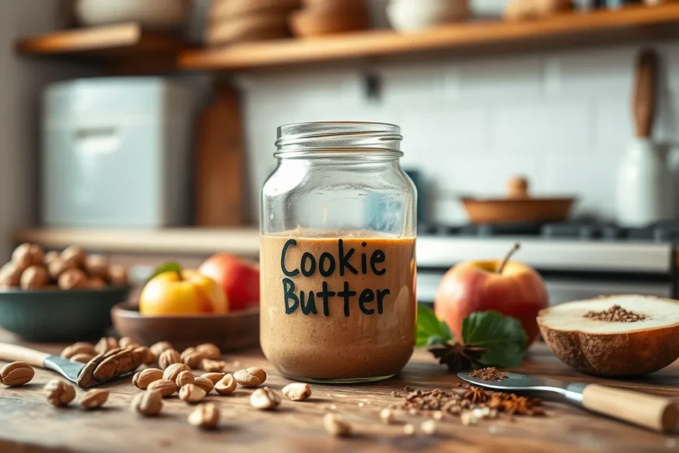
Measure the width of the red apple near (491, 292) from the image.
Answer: about 7.6 centimeters
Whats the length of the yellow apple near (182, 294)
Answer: about 5.9 centimeters
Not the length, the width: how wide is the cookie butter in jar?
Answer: about 9.4 centimeters
